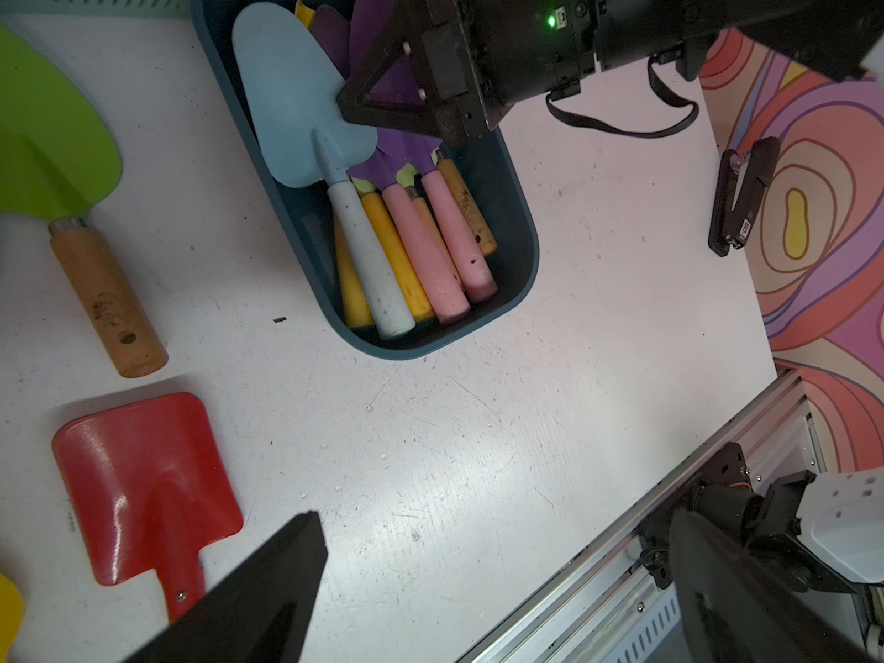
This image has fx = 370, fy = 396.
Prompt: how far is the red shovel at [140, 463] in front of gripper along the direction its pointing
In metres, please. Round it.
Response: It's 0.09 m.

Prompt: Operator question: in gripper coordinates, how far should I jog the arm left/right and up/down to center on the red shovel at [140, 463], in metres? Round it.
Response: The gripper should go 0.20 m to the left and 0.07 m down.

